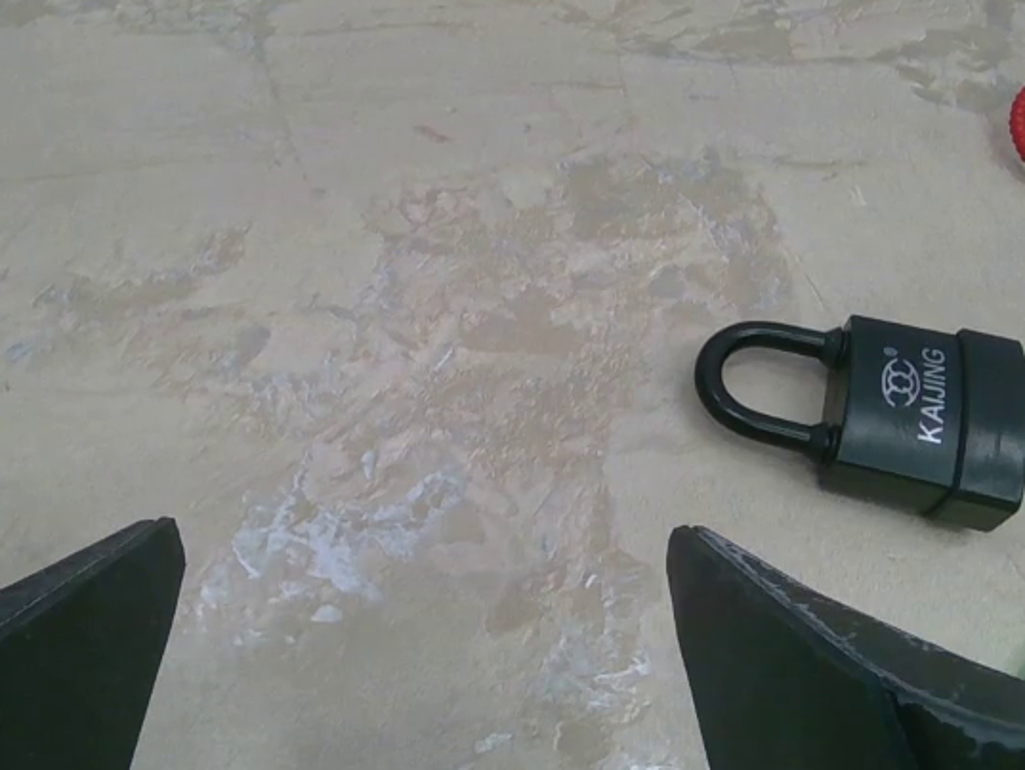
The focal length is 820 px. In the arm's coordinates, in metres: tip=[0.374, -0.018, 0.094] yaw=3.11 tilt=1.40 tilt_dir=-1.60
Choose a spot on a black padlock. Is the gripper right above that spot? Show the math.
Black padlock: pixel (915, 446)
Where the gripper would land: (442, 663)
Error right in the picture ≈ 0.128 m
Error up in the picture ≈ 0.051 m
Picture right, in the arm's axes = (cos(yaw), sin(yaw)) = (cos(3.11), sin(3.11)) = (-1.000, 0.032)
Picture up, in the arm's axes = (-sin(yaw), cos(yaw)) = (-0.032, -1.000)
Move = error right × picture right + error up × picture up = 0.128 × (-1.000, 0.032) + 0.051 × (-0.032, -1.000) = (-0.130, -0.047) m
Target = tip + move = (0.374, -0.018) + (-0.130, -0.047) = (0.244, -0.065) m
Distance to move = √((-0.130)² + (-0.047)²) = 0.138 m
Lined up (within 0.02 m)? 0.138 ≥ 0.02, so no
